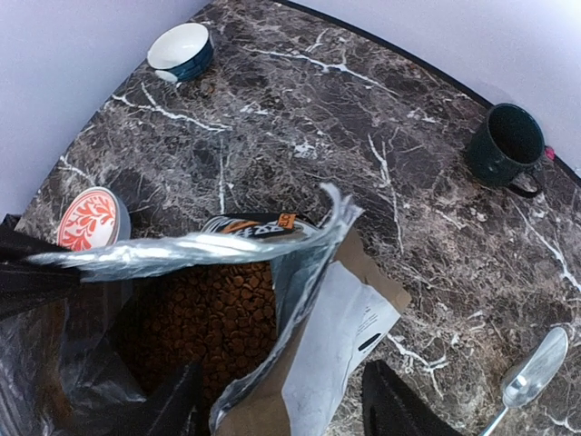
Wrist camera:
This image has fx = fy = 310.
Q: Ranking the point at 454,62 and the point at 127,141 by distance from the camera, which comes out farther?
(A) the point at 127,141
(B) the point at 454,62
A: (A) the point at 127,141
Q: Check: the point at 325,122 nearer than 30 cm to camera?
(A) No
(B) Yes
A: (A) No
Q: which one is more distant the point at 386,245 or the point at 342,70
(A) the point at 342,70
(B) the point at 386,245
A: (A) the point at 342,70
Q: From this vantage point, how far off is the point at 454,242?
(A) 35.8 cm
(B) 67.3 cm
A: (A) 35.8 cm
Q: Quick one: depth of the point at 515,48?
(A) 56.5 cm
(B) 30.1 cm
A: (B) 30.1 cm
